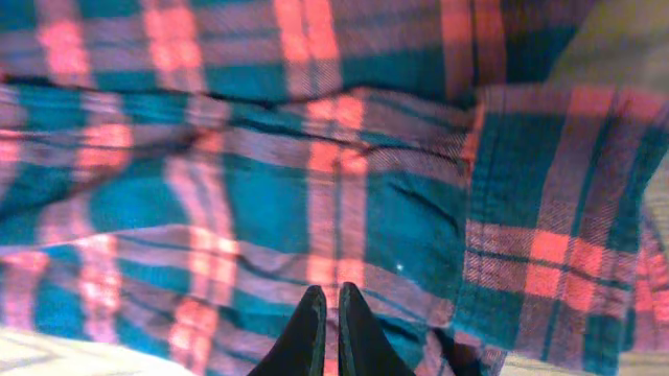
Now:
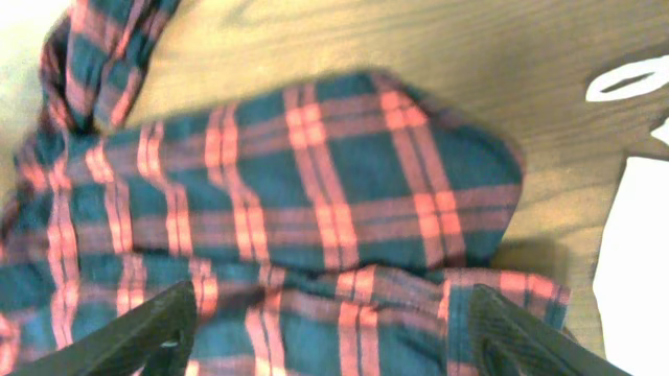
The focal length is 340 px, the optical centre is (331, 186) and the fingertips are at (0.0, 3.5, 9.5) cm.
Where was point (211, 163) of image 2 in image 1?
out of view
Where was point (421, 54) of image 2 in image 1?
out of view
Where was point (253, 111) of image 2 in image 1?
out of view
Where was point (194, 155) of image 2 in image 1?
out of view
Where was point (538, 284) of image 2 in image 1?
[634, 102]
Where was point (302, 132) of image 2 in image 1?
out of view
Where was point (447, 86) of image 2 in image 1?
out of view
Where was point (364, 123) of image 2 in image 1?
out of view
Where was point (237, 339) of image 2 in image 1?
[162, 202]
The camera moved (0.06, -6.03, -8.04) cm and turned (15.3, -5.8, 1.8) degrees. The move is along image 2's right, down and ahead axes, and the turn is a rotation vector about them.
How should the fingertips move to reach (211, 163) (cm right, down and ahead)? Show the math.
In image 1: out of view, so can't triangulate
Depth by eye ≈ 27.9 cm
Right of the camera = (x - centre x) × depth / focal length = (211 - 331) × 27.9 / 340 = -9.8 cm
Down from the camera = (y - centre y) × depth / focal length = (163 - 186) × 27.9 / 340 = -1.9 cm
Offset = (right, down, depth) - fingertips = (-9.8, -1.9, 27.9) - (0.0, 3.5, 9.5) = (-9.8, -5.4, 18.4) cm
Is that point where the fingertips would close? no
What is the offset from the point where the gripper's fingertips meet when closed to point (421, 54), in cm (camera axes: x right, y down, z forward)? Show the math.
In image 1: out of view, so can't triangulate
Depth by eye ≈ 26.7 cm
Right of the camera = (x - centre x) × depth / focal length = (421 - 331) × 26.7 / 340 = 7.1 cm
Down from the camera = (y - centre y) × depth / focal length = (54 - 186) × 26.7 / 340 = -10.4 cm
Offset = (right, down, depth) - fingertips = (7.1, -10.4, 26.7) - (0.0, 3.5, 9.5) = (7.1, -13.9, 17.2) cm
Is that point where the fingertips would close? no
